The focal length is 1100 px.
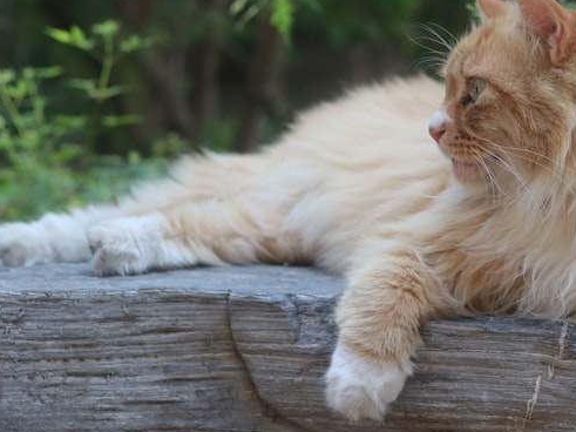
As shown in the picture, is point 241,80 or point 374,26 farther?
point 241,80

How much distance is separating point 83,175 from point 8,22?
7.02 feet

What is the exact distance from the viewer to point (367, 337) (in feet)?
8.51

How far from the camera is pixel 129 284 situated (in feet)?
10.2

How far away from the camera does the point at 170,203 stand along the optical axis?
3912 mm

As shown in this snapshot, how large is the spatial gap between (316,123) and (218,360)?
4.44 ft

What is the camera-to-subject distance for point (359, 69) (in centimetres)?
1033

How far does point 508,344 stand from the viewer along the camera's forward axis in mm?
2680

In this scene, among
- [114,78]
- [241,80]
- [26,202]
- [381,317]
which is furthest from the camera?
[241,80]

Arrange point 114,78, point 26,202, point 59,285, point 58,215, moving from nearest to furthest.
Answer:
1. point 59,285
2. point 58,215
3. point 26,202
4. point 114,78

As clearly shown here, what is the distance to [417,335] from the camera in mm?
2686

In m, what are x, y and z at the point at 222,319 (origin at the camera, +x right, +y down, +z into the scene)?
(-0.17, 0.27, 2.95)

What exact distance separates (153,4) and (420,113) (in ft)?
12.3

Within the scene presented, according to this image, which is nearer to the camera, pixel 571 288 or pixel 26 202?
pixel 571 288

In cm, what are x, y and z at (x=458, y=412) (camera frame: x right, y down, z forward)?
(42, 49, 272)

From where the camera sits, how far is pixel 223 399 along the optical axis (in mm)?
2975

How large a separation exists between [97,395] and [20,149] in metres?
3.25

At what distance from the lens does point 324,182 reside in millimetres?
3686

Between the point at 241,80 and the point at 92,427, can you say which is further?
the point at 241,80

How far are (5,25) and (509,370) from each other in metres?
5.57

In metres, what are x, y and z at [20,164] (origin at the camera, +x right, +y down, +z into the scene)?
(-1.23, -0.24, 5.24)

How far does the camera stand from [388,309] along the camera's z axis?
2.64m

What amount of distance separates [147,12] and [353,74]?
12.9 feet
